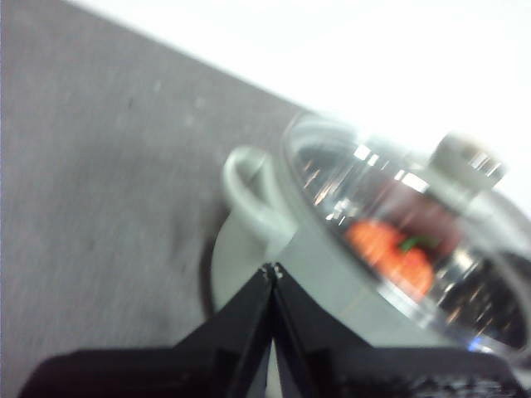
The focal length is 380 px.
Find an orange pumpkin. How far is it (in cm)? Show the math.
Position in the image: (390, 253)
Edges: (353, 225), (431, 286)
Size in the image = √((431 − 353)² + (286 − 225)²) = 99 px
Physical size ≈ 7.3 cm
Distance = focal length × physical size / size in the image = 380 × 7.3 / 99 = 28.0 cm
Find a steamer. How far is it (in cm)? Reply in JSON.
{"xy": [274, 249], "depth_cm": 22.1}
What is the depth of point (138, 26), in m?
0.674
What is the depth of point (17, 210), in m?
0.282
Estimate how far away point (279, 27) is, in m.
0.716
